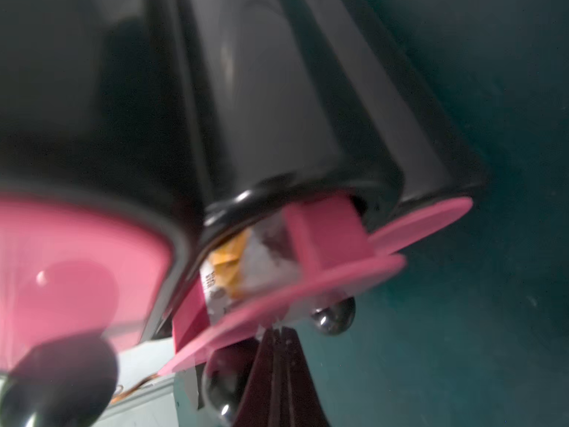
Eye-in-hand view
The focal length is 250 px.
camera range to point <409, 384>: 0.144m
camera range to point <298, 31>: 0.075m
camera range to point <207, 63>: 0.062m
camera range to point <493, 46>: 0.111m
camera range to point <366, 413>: 0.168m
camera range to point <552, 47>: 0.097m
